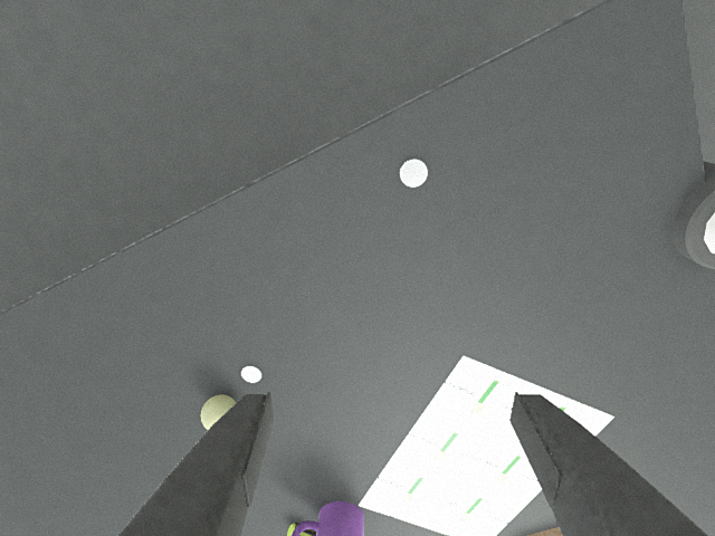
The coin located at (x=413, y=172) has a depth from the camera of 35.4 cm.
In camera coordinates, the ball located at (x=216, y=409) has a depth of 44.6 cm.
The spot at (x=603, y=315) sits 41.0 cm from the camera.
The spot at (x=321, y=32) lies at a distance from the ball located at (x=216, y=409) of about 93.4 cm.
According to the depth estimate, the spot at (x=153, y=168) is 113.9 cm from the camera.
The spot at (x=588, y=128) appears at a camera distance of 33.4 cm.
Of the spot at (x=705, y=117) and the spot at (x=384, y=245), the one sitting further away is the spot at (x=705, y=117).
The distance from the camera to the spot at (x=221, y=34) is 98.7 cm.
